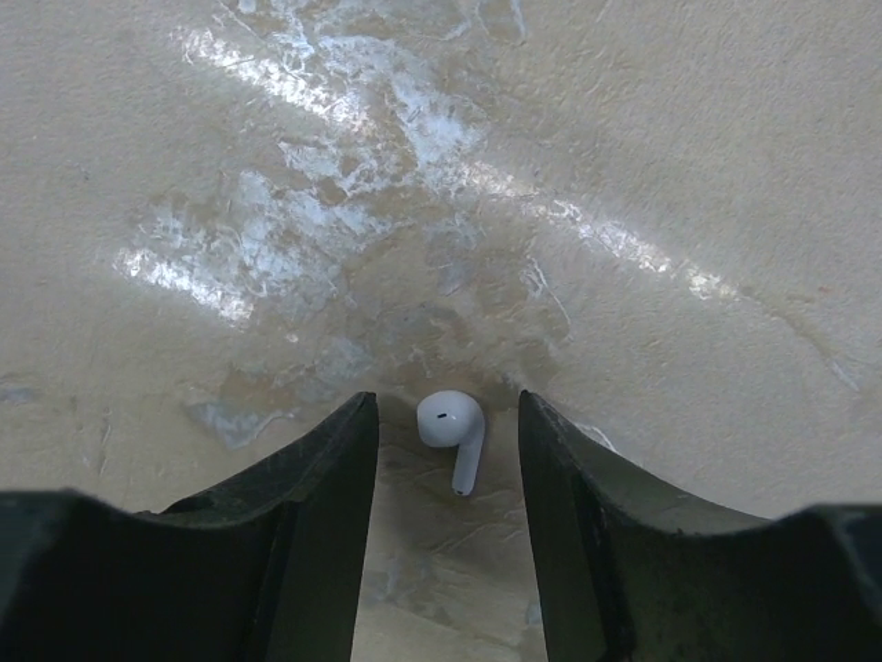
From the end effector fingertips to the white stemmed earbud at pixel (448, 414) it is 3 mm.
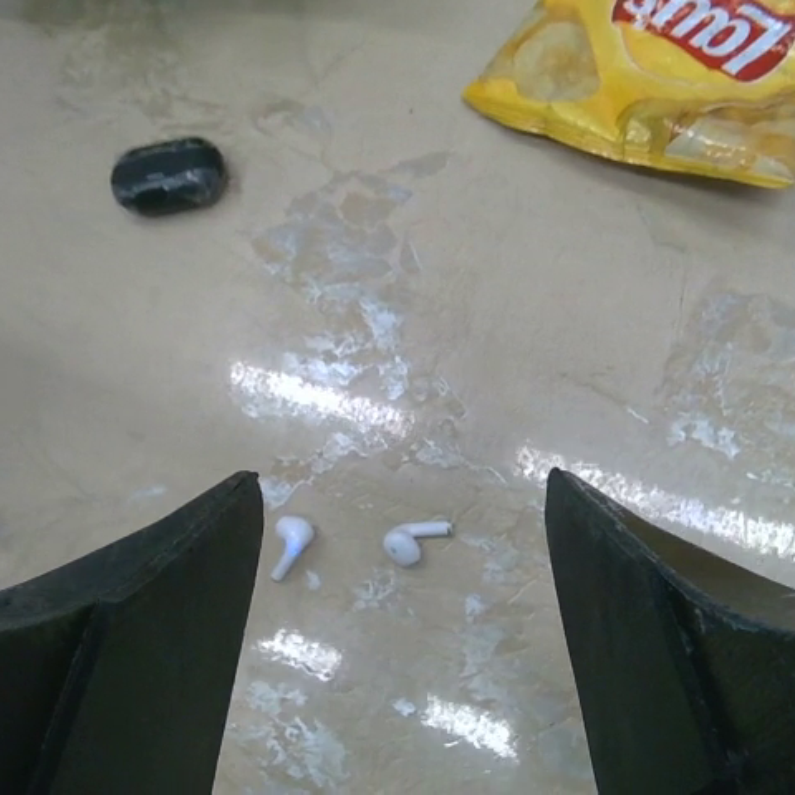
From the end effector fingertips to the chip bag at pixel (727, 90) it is 280 mm.
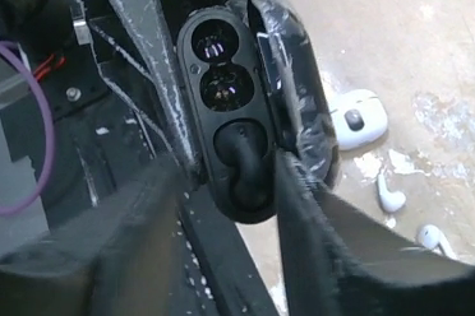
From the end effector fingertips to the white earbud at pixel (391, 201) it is 264 mm.
